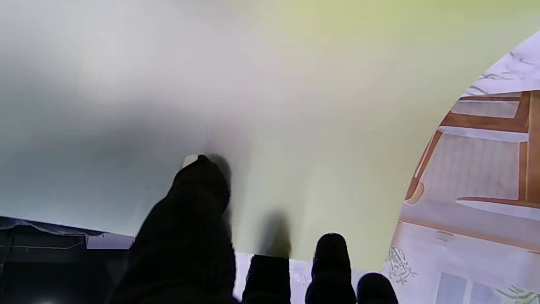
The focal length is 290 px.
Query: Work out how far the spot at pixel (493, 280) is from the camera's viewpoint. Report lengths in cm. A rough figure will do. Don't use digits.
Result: forty-three centimetres
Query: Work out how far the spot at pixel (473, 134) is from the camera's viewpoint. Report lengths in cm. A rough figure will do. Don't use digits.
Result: fifty centimetres
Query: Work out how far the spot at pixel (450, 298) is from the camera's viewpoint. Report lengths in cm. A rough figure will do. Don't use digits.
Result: forty-five centimetres
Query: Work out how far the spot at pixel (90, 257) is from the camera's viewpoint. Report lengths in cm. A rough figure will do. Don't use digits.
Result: four hundred forty-five centimetres
